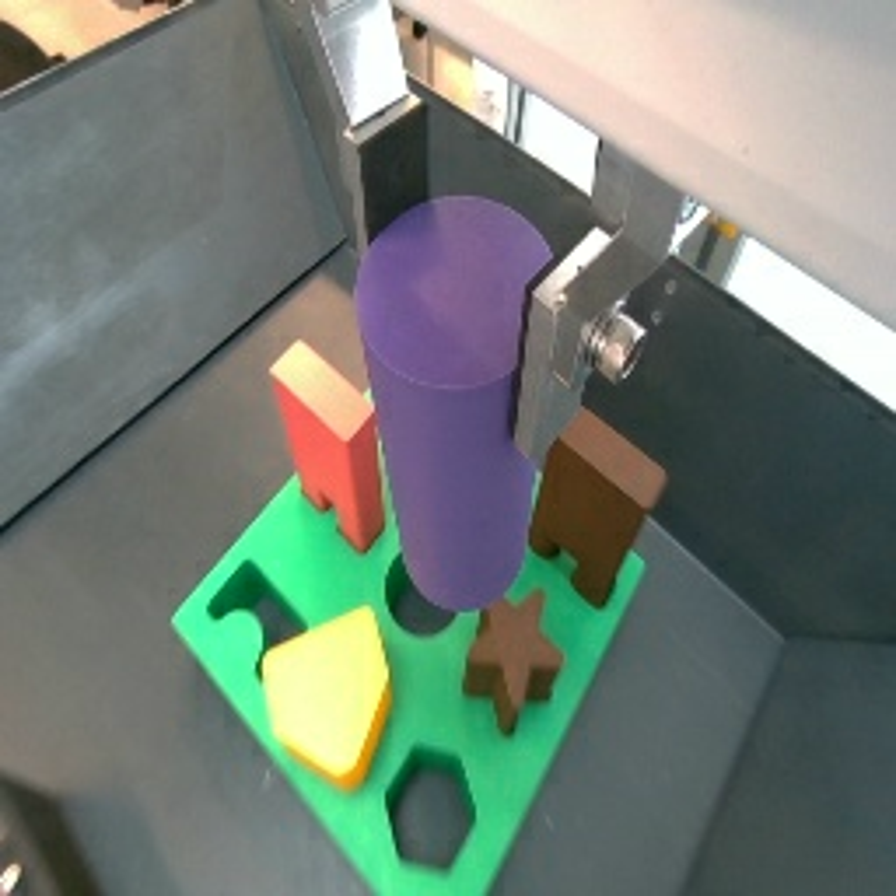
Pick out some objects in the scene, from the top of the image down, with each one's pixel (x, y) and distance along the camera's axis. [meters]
1. red block: [330, 432], 0.307 m
2. brown star block: [596, 491], 0.305 m
3. green puzzle board: [295, 551], 0.380 m
4. brown star block: [512, 663], 0.300 m
5. yellow block: [327, 691], 0.291 m

